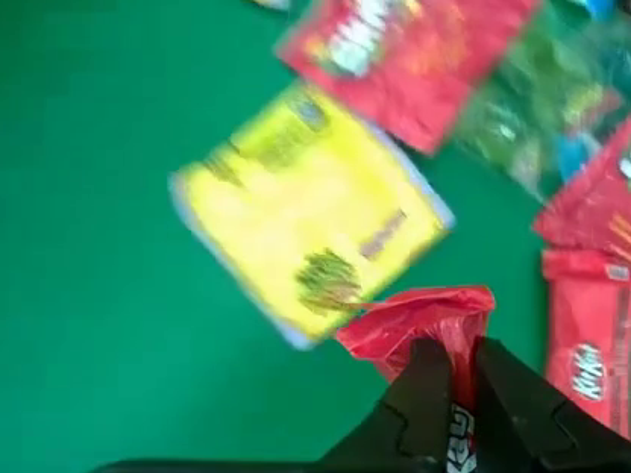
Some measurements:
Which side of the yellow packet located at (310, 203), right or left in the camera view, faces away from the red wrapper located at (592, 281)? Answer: left
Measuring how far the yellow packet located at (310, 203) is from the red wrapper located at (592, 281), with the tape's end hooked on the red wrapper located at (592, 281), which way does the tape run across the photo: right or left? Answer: left
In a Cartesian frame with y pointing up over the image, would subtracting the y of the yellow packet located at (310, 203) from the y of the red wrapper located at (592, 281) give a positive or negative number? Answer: negative
